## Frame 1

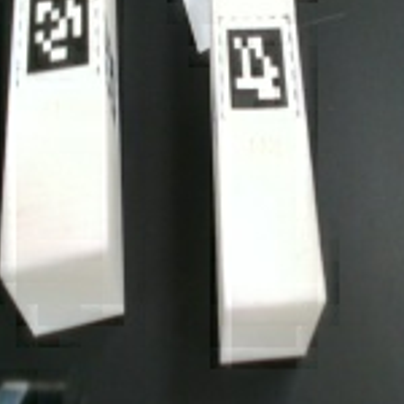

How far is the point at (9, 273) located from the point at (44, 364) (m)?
0.031 m
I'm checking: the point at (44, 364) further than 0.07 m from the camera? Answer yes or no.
Yes
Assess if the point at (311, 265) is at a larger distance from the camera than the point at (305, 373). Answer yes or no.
No
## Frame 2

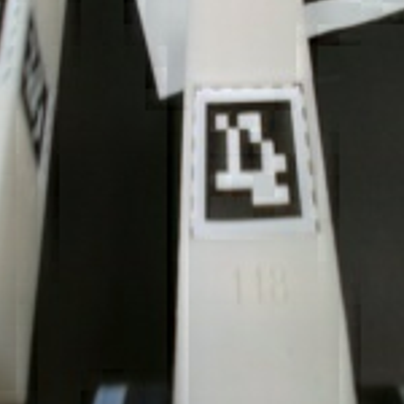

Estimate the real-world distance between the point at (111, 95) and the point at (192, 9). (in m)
0.053 m
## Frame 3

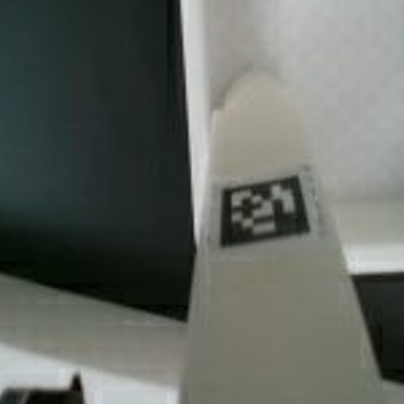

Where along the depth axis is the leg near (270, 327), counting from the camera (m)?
0.075 m
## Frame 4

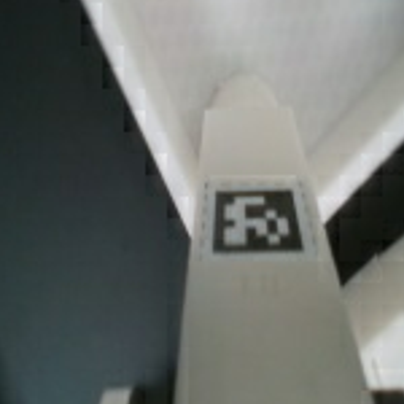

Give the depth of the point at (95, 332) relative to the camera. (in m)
0.210 m
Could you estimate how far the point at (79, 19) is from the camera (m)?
0.178 m
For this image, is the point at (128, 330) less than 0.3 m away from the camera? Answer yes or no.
Yes
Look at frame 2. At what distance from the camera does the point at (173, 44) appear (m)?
0.162 m
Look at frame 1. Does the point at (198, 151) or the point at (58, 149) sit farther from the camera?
The point at (198, 151)
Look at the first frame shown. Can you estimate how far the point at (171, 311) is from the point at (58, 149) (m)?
0.049 m
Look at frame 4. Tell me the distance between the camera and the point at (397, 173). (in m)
0.185 m
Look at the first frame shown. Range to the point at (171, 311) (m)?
0.154 m
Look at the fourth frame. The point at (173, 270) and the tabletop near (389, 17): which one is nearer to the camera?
The tabletop near (389, 17)
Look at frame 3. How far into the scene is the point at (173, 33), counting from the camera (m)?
0.179 m
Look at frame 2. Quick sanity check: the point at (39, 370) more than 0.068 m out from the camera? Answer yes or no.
Yes
